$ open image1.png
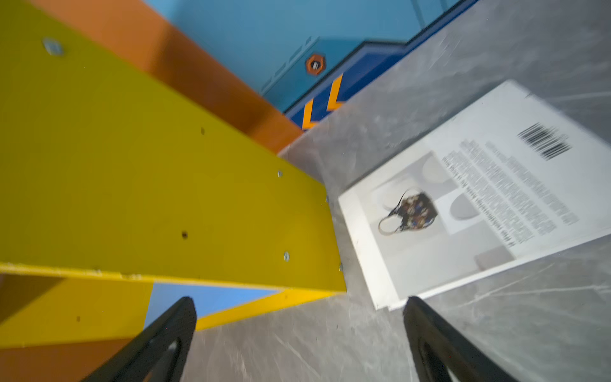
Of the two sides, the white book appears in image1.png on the right.
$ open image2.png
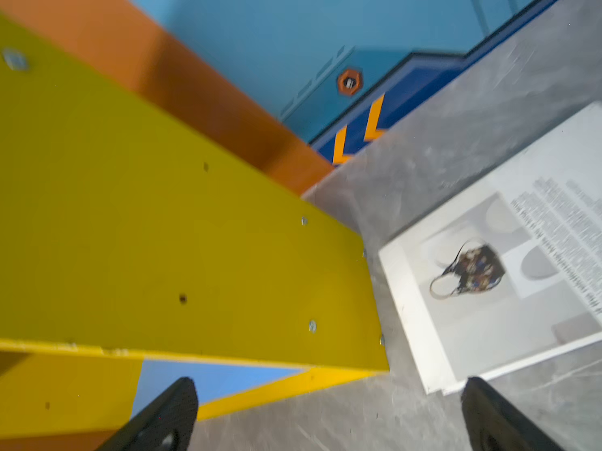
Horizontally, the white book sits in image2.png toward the right.
